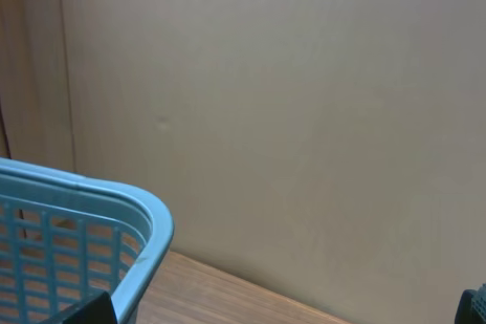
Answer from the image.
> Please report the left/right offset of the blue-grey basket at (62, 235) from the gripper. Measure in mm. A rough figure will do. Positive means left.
225
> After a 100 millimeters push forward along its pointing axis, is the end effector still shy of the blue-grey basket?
Yep
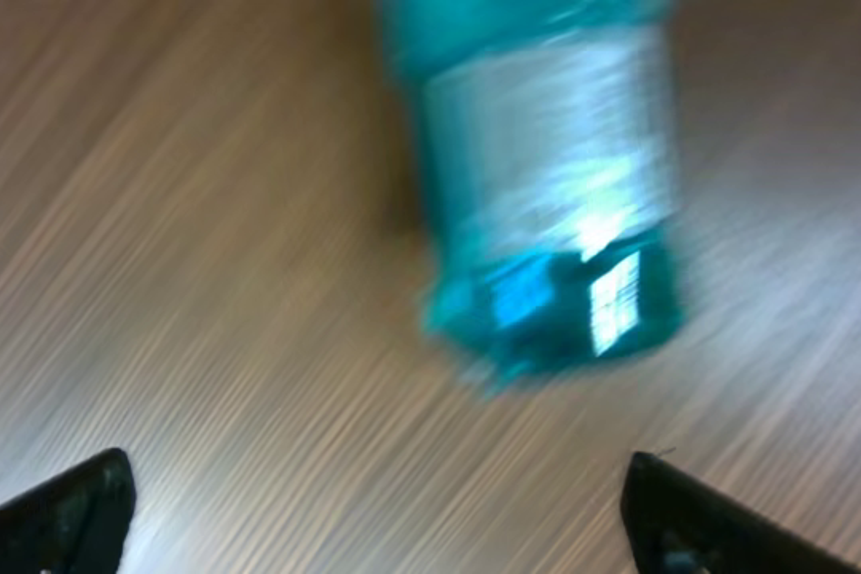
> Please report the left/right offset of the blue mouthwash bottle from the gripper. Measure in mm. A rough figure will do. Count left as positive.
-42
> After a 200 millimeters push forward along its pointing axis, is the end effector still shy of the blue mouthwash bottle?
Nope
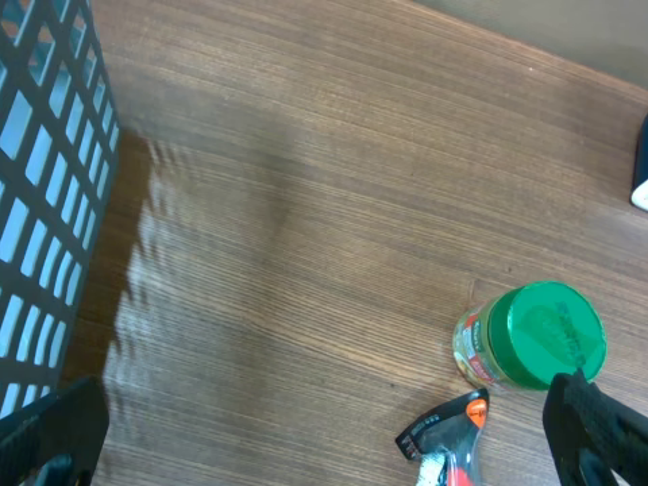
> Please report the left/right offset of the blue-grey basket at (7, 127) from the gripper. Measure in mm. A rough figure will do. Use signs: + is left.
125
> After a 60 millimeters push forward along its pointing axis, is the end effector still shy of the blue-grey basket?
Yep
